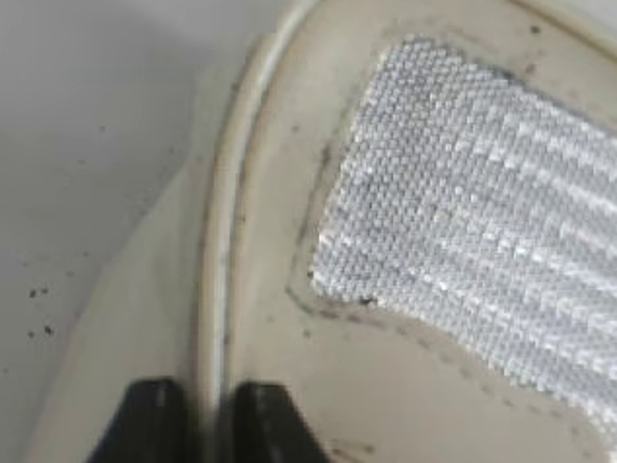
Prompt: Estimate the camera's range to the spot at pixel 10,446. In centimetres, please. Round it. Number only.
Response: 25

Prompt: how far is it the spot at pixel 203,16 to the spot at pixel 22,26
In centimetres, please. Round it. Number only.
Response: 6

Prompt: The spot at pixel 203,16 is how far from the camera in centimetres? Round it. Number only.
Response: 30

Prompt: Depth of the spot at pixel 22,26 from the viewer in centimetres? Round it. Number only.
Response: 28

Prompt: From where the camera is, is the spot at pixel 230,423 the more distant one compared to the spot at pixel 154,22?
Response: Nope.

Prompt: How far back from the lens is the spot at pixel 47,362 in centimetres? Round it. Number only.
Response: 26

